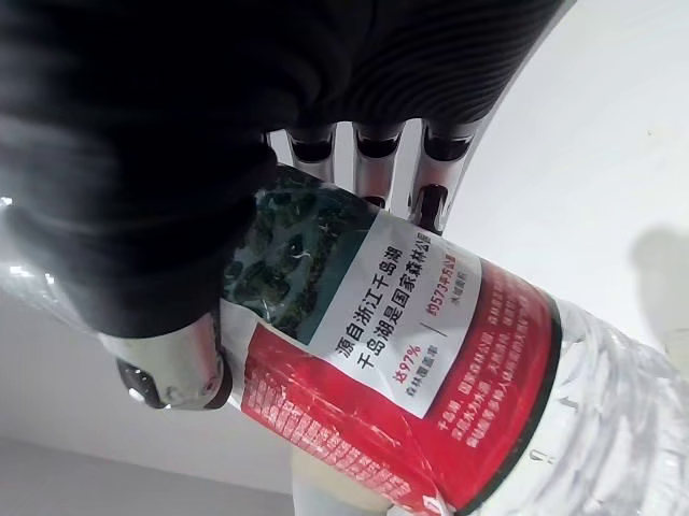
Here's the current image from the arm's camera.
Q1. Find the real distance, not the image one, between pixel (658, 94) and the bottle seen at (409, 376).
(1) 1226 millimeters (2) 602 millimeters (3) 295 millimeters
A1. (3) 295 millimeters

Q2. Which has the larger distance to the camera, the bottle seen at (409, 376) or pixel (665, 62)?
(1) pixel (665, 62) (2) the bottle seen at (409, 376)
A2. (1) pixel (665, 62)

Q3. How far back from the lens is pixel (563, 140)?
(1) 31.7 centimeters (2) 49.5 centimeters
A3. (1) 31.7 centimeters

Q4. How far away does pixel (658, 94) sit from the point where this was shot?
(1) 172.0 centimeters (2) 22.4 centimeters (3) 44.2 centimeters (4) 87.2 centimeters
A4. (2) 22.4 centimeters

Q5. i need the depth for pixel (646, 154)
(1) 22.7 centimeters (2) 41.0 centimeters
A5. (1) 22.7 centimeters

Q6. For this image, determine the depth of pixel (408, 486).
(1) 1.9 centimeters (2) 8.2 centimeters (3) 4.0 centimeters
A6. (2) 8.2 centimeters

